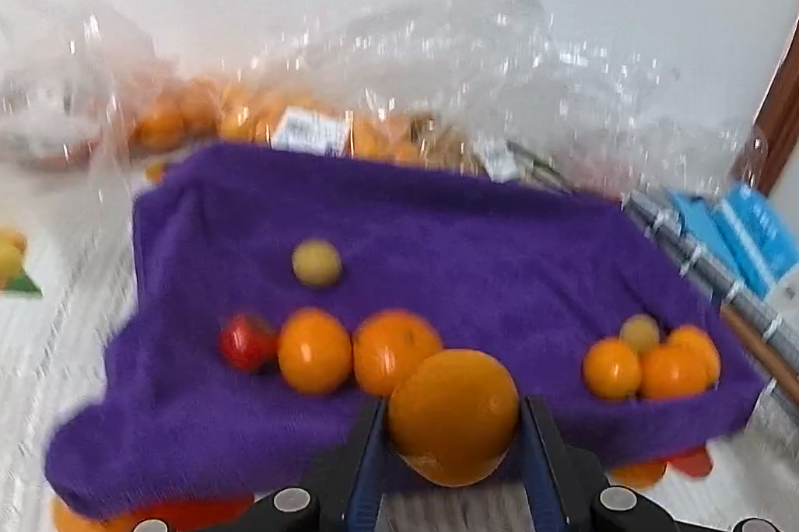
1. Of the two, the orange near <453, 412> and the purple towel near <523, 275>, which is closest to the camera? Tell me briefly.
I'd say the orange.
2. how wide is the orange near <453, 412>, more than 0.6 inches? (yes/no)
Yes.
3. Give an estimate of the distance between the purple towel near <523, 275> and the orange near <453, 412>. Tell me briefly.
About 8.6 inches apart.
